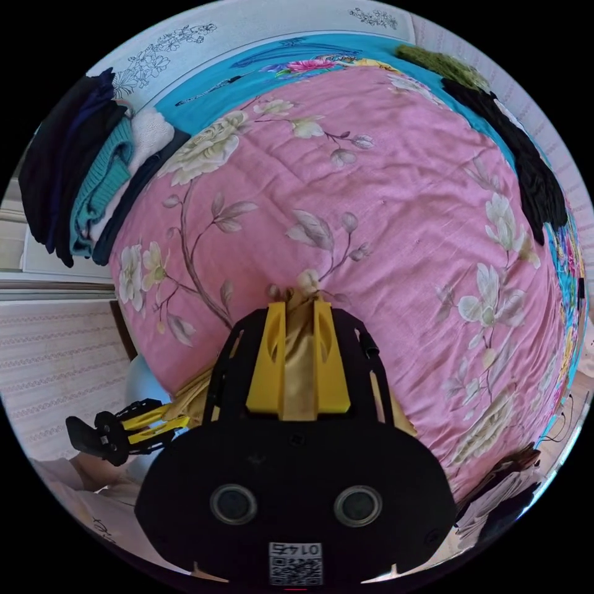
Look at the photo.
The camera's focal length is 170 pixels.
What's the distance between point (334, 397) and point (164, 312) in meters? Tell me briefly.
Point (164, 312) lies at a distance from point (334, 397) of about 0.280m.
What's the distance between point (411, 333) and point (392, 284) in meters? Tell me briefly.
Point (392, 284) lies at a distance from point (411, 333) of about 0.065m.
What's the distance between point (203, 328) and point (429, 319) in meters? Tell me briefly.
Point (429, 319) lies at a distance from point (203, 328) of about 0.294m.
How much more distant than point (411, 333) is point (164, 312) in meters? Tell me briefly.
The depth of point (164, 312) exceeds that of point (411, 333) by 0.045m.
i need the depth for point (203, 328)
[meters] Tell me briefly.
Seen from the camera, point (203, 328) lies at a depth of 0.216m.
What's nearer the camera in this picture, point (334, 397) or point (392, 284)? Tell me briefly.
Checking point (334, 397) against point (392, 284), the one with less depth is point (334, 397).
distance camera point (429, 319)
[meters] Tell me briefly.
Point (429, 319) sits 0.177m from the camera.
